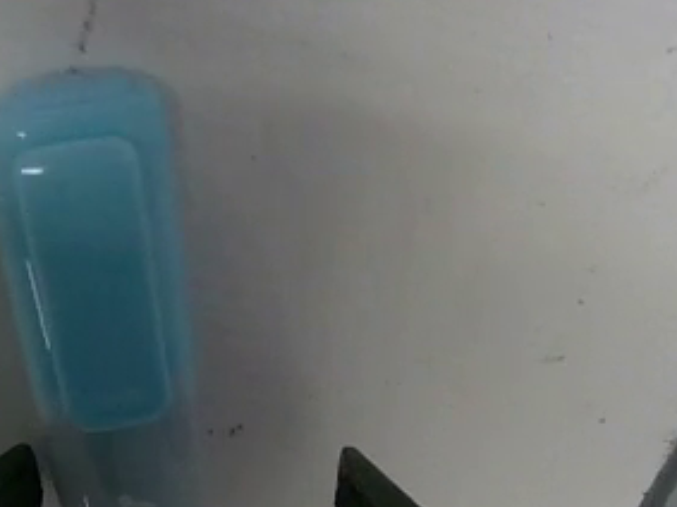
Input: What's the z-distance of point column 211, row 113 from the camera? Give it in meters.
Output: The camera is 0.128 m from point column 211, row 113.
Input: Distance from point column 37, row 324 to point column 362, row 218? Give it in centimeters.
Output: I'd say 5.0 cm.
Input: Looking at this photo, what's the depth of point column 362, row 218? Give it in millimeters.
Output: Maybe 143 mm.
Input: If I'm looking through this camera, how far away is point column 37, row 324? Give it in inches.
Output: Roughly 5.0 in.
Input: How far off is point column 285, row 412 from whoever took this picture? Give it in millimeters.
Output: The depth is 154 mm.
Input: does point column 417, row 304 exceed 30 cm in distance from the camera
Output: nope
